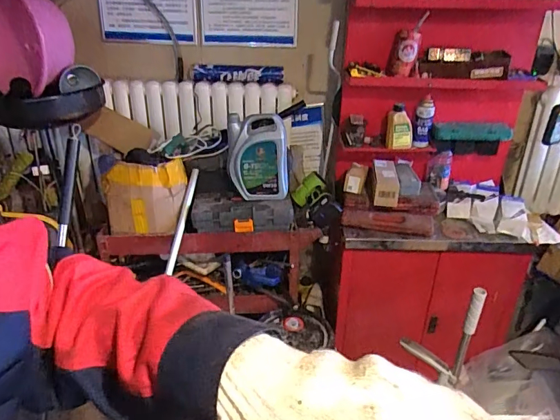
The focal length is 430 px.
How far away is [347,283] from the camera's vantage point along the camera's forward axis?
65.93 inches

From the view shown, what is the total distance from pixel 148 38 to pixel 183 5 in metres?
0.221

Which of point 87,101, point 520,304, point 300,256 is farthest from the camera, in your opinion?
point 300,256

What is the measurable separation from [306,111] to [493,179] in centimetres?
86.4

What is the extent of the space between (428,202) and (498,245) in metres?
0.299

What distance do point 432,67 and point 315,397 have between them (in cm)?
151.9

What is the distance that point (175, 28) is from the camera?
191.7cm

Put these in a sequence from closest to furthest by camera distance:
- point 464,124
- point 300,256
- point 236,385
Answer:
point 236,385, point 464,124, point 300,256

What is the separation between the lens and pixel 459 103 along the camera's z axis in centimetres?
159.2

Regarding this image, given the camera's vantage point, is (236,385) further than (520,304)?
No

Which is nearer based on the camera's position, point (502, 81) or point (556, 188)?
point (502, 81)

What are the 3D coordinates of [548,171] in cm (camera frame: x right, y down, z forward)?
(122.2, -17.4, 195.4)

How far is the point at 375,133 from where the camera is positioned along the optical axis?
173.8 cm

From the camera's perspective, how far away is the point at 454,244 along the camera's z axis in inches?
62.20

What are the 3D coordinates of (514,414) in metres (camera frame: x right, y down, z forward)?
(0.794, 0.692, 1.457)

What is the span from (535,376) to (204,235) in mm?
1365

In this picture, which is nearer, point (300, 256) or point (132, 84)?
point (132, 84)

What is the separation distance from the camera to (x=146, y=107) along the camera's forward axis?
1954 millimetres

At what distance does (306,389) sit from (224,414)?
51 millimetres

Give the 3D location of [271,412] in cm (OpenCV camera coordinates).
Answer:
(-0.5, 10.9, 23.2)

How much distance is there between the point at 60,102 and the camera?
147.4cm

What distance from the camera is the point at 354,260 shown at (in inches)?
64.47

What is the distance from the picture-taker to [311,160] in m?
2.091
